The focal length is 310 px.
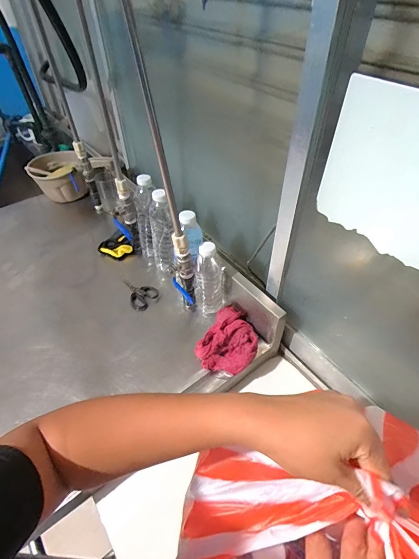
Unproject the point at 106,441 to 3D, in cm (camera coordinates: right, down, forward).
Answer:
(-9.1, 14.2, 27.4)

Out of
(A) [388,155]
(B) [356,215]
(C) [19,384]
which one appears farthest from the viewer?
(C) [19,384]

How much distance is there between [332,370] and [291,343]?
0.302ft

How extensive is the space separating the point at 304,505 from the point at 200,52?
1084 mm

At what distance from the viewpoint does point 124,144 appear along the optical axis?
966mm

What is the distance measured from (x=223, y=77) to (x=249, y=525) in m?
1.128

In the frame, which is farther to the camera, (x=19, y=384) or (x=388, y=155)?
(x=19, y=384)

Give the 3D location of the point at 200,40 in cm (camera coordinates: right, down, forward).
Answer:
(-2.6, -68.7, 89.8)

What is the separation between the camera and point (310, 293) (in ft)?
1.757

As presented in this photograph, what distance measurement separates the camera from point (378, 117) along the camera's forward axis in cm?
32.3

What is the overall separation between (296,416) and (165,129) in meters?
0.726

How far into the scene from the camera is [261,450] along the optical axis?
243 millimetres

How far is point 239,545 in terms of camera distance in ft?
0.906

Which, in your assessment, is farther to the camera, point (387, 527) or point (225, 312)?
point (225, 312)

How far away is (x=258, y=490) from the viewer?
0.289 metres

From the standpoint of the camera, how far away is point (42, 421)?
0.297 meters

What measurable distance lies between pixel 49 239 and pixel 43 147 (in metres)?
0.466

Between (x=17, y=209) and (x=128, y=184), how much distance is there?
1.692 feet

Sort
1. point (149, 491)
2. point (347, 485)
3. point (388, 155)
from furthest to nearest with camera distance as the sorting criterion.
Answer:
point (149, 491) > point (388, 155) > point (347, 485)

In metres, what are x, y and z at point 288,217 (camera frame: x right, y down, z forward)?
(0.119, -0.093, 0.467)

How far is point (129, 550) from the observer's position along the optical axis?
1.456 ft

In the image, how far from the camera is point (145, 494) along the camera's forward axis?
0.497 m

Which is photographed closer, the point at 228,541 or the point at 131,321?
the point at 228,541
